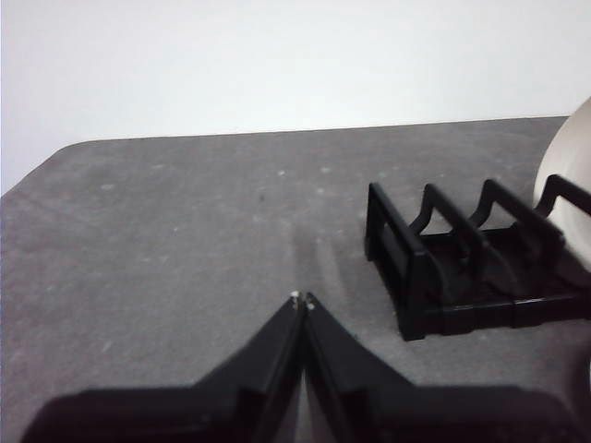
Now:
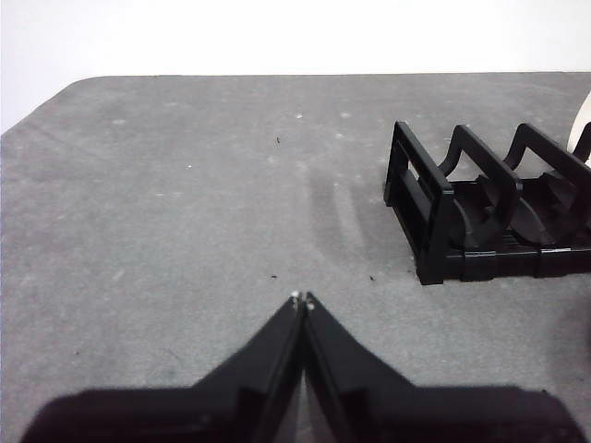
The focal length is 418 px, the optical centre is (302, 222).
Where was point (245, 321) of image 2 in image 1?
hidden
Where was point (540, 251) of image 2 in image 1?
[514, 302]
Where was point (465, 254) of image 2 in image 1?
[443, 308]
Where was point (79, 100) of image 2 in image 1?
[68, 165]
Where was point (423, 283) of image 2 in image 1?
[405, 339]
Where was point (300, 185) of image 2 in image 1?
[284, 243]
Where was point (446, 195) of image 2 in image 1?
[417, 256]
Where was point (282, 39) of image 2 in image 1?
[263, 99]
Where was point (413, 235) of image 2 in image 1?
[393, 290]
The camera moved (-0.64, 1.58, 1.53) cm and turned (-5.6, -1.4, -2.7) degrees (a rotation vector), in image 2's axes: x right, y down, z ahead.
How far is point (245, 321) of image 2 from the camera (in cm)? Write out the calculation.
In image 1: hidden, so can't triangulate
Depth ≈ 27.4 cm
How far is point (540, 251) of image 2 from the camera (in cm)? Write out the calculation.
In image 1: (514, 302)
Lens distortion: small
With the camera's turn undone = (514, 302) rotated by (5.6, 1.4, 2.7) degrees = (521, 271)
Shift in y = 271 - 251 = 20 px
Pixels from centre = 271 - 222 = 49 px
Depth = (focal length · move down - pixels from centre · move ahead) / shift = (418 · 1.58 - 49 · 1.53) / 20 = (660.44 - 74.97) / 20 = 585.47 / 20 = 29.3 cm
